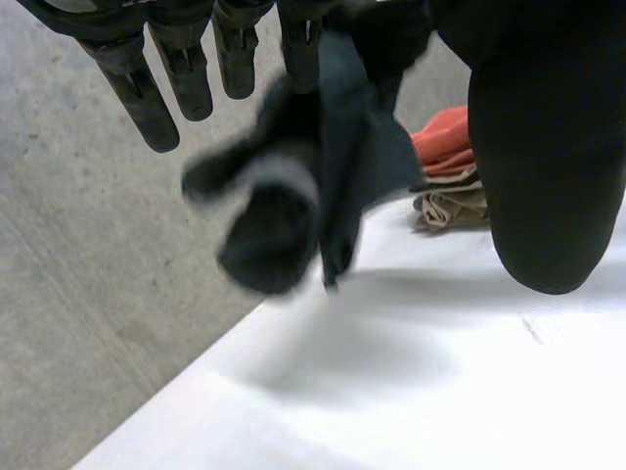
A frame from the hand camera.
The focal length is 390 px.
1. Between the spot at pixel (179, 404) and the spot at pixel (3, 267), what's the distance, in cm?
About 30.4 centimeters
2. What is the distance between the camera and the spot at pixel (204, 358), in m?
About 0.654 meters
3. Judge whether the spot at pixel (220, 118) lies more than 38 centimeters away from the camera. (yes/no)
Yes
